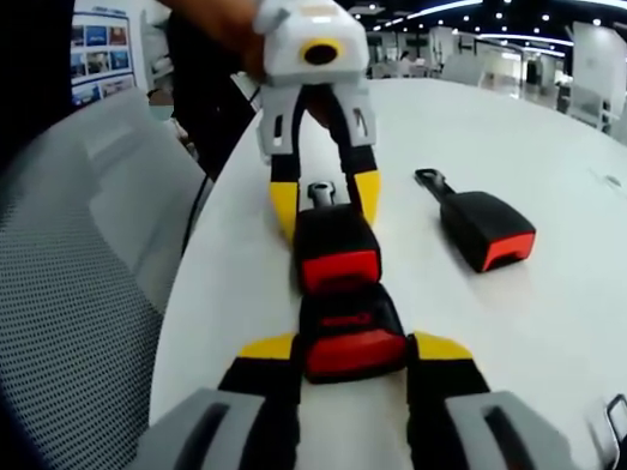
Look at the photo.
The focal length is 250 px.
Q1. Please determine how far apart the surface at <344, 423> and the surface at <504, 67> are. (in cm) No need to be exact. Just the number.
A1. 653

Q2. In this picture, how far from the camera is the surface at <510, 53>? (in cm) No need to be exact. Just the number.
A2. 317

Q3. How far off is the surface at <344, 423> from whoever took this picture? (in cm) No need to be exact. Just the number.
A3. 9

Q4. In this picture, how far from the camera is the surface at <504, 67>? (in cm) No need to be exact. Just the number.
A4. 347

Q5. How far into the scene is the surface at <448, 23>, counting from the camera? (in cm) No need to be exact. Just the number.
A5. 359

